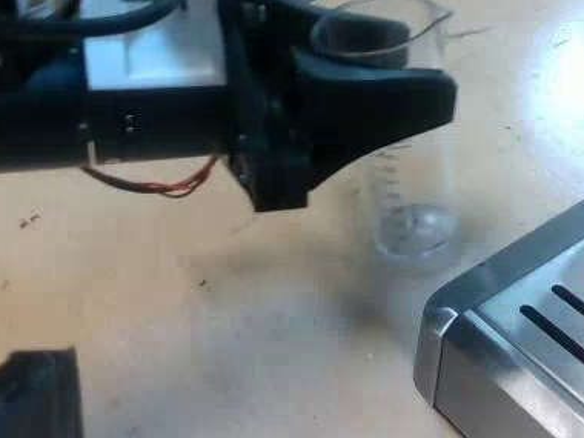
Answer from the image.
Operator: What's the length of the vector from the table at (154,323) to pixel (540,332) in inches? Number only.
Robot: 8.1
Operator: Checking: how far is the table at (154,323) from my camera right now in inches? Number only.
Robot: 18.4
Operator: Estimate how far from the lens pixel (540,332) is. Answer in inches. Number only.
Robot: 13.2
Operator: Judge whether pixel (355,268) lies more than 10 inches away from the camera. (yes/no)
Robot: Yes.
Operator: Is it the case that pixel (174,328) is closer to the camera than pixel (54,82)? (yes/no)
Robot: No.
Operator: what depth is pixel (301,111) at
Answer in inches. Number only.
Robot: 13.5
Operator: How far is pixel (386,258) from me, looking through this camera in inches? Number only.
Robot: 18.2
